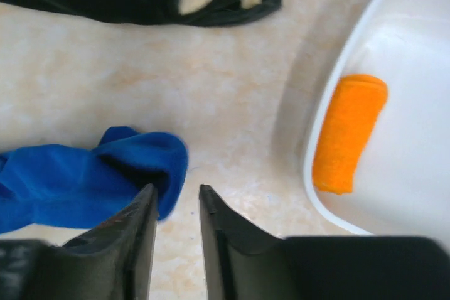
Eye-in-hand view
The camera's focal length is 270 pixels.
**Question:** In this wrist-cam shot, is the white tub at (416,74) on the left or the right side of the fingers?
**Answer:** For the white tub at (416,74), it's right.

**Question:** How far in front of the end effector tip, along its axis, is the orange towel at (350,130)?
**Answer:** 12.2 centimeters forward.

**Question:** In this picture, the orange towel at (350,130) is left of the gripper or right?
**Answer:** Hmm, right.

